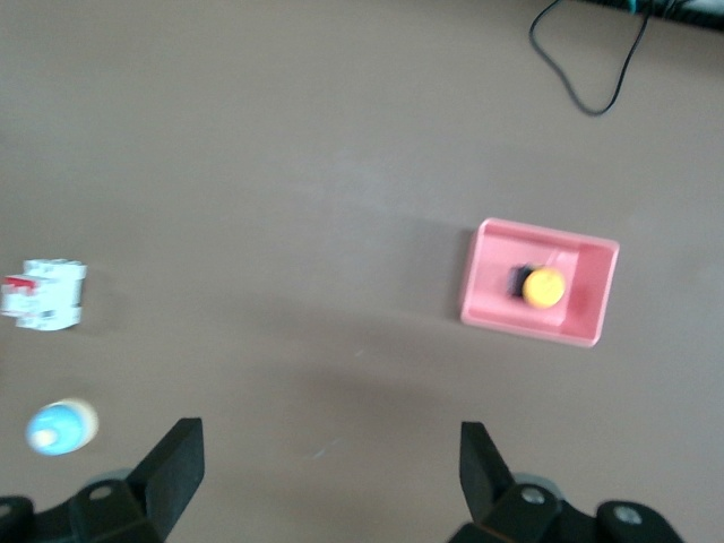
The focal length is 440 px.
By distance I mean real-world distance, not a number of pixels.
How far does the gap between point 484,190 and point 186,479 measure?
0.461 meters

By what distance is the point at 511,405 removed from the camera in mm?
530

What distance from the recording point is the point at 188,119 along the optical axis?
0.522 m

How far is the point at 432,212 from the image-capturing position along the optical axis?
521 mm

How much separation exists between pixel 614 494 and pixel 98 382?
652 millimetres

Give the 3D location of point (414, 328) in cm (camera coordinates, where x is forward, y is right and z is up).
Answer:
(52.8, 6.0, -6.7)

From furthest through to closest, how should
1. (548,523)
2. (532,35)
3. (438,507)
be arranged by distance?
(438,507)
(532,35)
(548,523)

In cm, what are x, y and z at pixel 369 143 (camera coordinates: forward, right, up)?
(51.8, 0.5, 15.4)

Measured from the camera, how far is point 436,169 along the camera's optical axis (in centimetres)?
51.8

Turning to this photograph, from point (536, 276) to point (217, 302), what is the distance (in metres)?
0.366

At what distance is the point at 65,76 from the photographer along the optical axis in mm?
523

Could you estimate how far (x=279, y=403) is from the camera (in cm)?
53.6

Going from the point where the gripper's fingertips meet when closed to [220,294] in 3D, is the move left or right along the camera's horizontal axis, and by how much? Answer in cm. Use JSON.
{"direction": "left", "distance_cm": 16.5}

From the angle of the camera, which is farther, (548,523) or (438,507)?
(438,507)

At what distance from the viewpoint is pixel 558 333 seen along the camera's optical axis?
1.611 ft

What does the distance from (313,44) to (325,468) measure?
51.3cm

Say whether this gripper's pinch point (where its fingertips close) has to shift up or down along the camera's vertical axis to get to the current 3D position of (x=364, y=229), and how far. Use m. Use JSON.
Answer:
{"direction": "up", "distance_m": 0.112}

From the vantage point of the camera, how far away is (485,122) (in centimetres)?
51.4

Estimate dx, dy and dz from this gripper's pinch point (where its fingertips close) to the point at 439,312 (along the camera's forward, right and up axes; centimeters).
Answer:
(36.3, 10.0, 1.2)

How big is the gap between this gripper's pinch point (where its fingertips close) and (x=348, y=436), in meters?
0.398

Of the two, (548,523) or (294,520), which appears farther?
(294,520)

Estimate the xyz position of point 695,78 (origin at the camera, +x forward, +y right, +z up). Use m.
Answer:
(0.505, 0.384, 0.227)

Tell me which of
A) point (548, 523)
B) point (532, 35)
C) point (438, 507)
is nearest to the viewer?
point (548, 523)

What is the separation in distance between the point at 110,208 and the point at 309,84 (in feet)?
0.934

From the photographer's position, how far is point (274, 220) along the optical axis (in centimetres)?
52.5

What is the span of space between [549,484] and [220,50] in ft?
2.162

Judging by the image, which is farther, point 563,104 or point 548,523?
point 563,104
